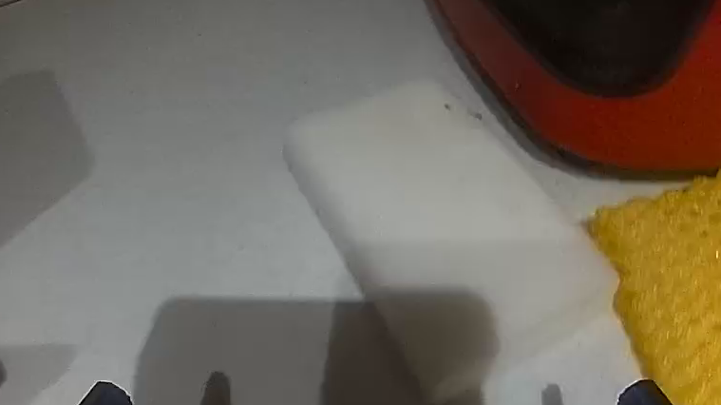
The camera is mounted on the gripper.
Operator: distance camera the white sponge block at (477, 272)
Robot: 154mm.
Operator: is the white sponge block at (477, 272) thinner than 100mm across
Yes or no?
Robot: Yes.
